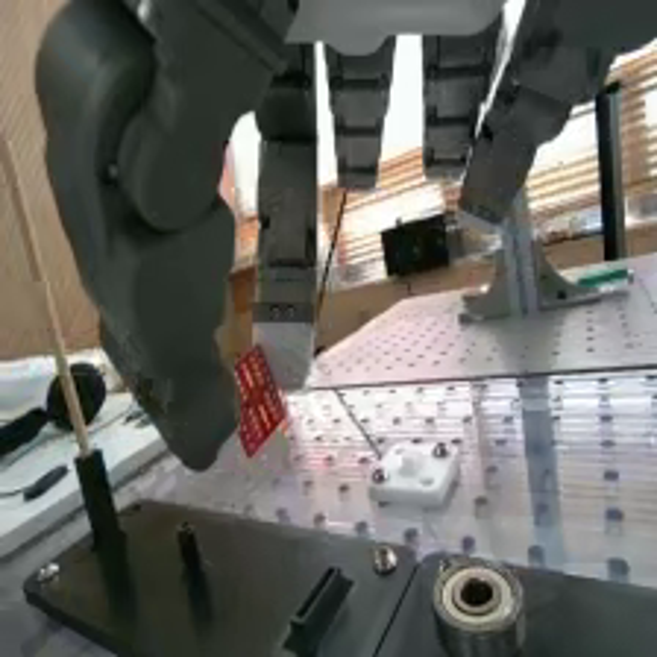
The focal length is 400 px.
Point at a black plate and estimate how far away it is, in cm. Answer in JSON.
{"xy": [253, 576], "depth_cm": 16.9}
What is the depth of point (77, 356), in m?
0.99
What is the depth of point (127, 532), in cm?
23.0
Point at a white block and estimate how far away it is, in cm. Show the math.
Location: (412, 476)
Endpoints: (375, 470), (456, 478)
Apparent size = √((456 - 375)² + (478 - 470)²) = 81 px
Actual size ≈ 4.1 cm
Depth = focal length · actual size / apparent size = 400 · 4.1 / 81 = 20.2 cm
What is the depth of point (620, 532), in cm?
14.7
